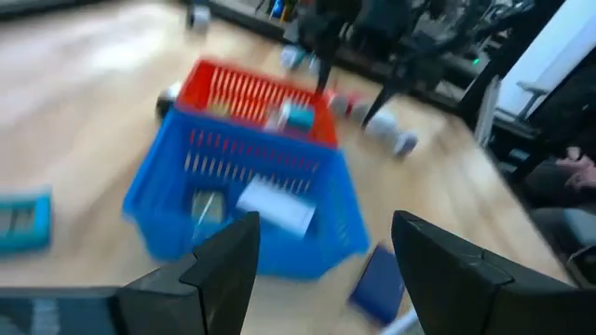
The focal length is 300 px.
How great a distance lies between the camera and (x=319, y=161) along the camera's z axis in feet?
0.917

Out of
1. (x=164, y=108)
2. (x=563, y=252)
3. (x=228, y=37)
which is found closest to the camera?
(x=164, y=108)

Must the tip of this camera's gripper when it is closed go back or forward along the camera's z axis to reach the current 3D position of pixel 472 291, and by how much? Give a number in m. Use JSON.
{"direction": "back", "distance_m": 0.045}

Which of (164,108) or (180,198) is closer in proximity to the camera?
(180,198)

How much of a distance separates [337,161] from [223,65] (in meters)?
0.176

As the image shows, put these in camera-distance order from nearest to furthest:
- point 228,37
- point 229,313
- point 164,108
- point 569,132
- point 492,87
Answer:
point 229,313 < point 164,108 < point 228,37 < point 492,87 < point 569,132

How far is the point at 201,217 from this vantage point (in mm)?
225

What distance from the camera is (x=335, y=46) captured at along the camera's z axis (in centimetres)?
37.5

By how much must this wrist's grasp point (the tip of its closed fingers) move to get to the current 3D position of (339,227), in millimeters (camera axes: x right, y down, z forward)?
(19, 24, 119)

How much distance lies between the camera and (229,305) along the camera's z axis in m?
0.074

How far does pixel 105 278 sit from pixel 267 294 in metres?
0.103

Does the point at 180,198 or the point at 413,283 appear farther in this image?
the point at 180,198

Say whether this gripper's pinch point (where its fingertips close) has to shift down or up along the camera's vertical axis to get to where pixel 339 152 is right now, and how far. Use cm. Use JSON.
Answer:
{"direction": "up", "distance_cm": 3.6}

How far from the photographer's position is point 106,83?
0.331 meters

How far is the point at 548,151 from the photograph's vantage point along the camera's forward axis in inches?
27.53

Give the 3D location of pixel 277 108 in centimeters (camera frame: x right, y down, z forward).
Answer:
(-2.7, -7.4, 36.0)

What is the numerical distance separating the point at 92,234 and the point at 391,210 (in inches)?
10.80

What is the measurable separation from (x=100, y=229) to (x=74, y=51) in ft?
0.892

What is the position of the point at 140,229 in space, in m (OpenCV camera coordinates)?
(-0.091, 0.033, 0.171)

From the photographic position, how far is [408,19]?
12.85 inches

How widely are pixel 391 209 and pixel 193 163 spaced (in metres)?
0.213

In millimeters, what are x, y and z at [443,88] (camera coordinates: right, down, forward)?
(354, -203, 743)

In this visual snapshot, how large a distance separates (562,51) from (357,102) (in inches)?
88.53

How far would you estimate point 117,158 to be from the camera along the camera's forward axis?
0.258 m

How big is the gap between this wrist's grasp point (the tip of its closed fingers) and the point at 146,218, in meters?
0.106

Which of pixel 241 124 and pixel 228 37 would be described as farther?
pixel 228 37

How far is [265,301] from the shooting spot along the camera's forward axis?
20.9 cm
